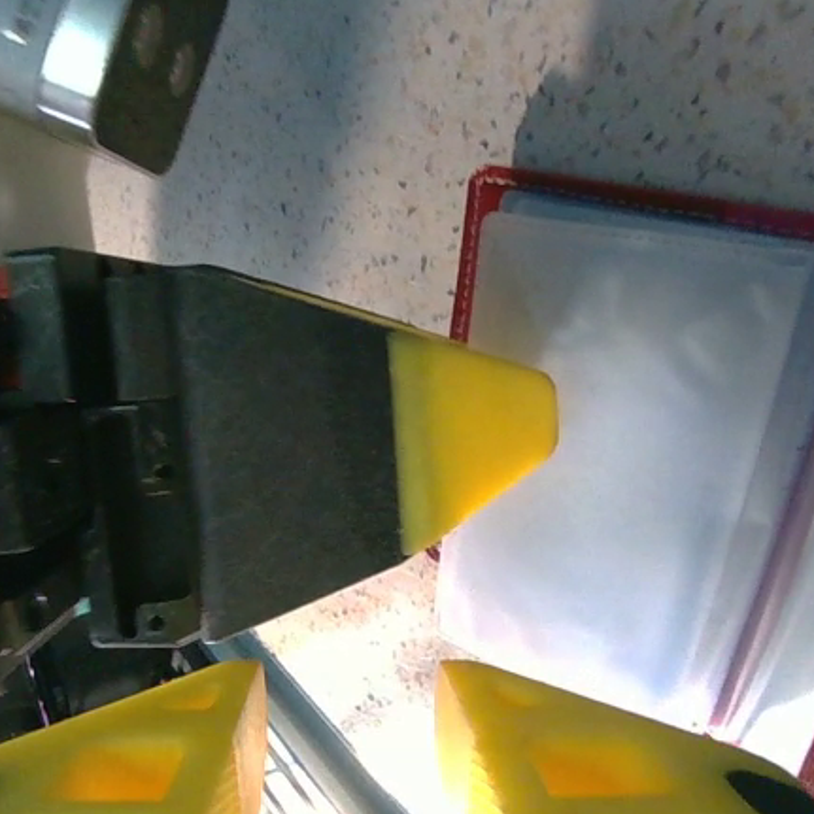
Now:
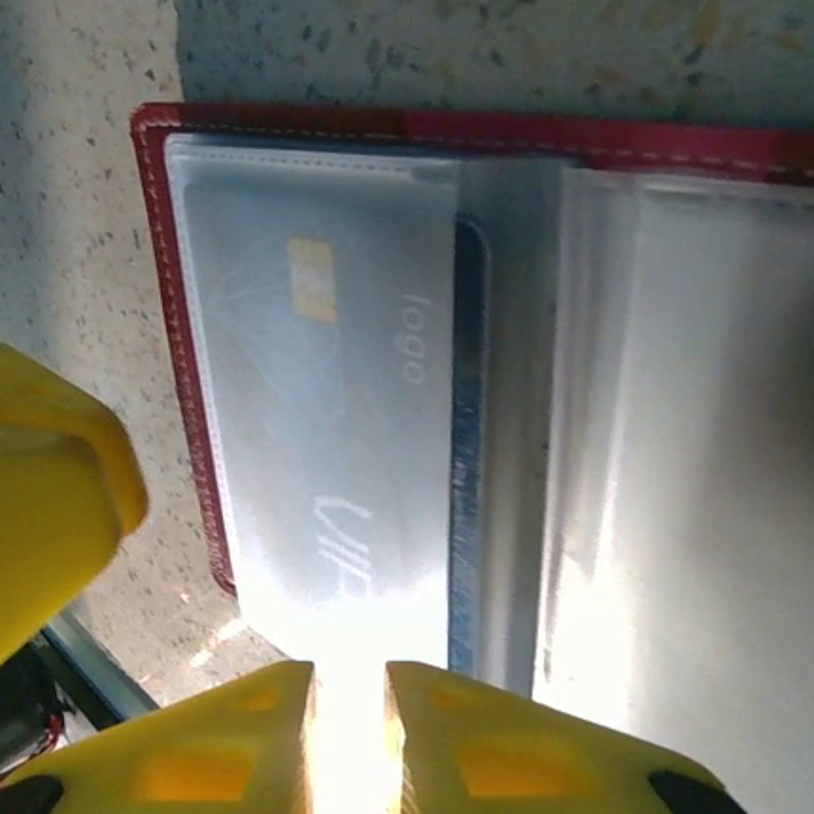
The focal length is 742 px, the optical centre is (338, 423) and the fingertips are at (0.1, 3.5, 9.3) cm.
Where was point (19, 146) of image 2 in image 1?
[319, 178]
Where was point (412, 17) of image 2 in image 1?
[746, 140]
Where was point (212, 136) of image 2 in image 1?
[545, 197]
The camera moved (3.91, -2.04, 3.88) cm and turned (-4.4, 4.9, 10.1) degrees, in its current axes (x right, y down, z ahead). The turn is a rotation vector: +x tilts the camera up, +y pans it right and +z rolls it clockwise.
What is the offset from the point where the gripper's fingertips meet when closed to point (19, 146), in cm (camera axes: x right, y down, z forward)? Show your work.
Match in image 1: (319, 178)
Lens distortion: small
Without the rotation = (319, 178) rotated by (4.4, -4.9, -10.1) degrees = (204, 124)
Parallax in x = 204 - 19 = 185 px
Pixels from centre = 204 - 338 = -134 px
Depth = (focal length * move right - pixels from centre * move ahead) / parallax = (742 * 3.91 - (-134) * 3.88) / 185 = (2901.22 - (-519.92)) / 185 = 3421.14 / 185 = 18.5 cm
Right of the camera = (x - centre x) * depth / focal length = (19 - 338) * 18.5 / 742 = -8.0 cm
Down from the camera = (y - centre y) * depth / focal length = (146 - 423) * 18.5 / 742 = -6.9 cm
Offset = (right, down, depth) - fingertips = (-8.0, -6.9, 18.5) - (0.1, 3.5, 9.3) = (-8.1, -10.4, 9.2) cm
Would the fingertips close on that exact spot? no
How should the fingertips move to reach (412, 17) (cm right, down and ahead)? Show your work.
Match in image 1: (746, 140)
Lens distortion: small
Without the rotation = (746, 140) rotated by (4.4, -4.9, -10.1) degrees = (620, 23)
Parallax in x = 620 - 412 = 208 px
Pixels from centre = 620 - 338 = 282 px
Depth = (focal length * move right - pixels from centre * move ahead) / parallax = (742 * 3.91 - 282 * 3.88) / 208 = (2901.22 - 1094.16) / 208 = 1807.06 / 208 = 8.7 cm
Right of the camera = (x - centre x) * depth / focal length = (412 - 338) * 8.7 / 742 = 0.9 cm
Down from the camera = (y - centre y) * depth / focal length = (17 - 423) * 8.7 / 742 = -4.8 cm
Offset = (right, down, depth) - fingertips = (0.9, -4.8, 8.7) - (0.1, 3.5, 9.3) = (0.8, -8.3, -0.6) cm
Would the fingertips close on that exact spot? no
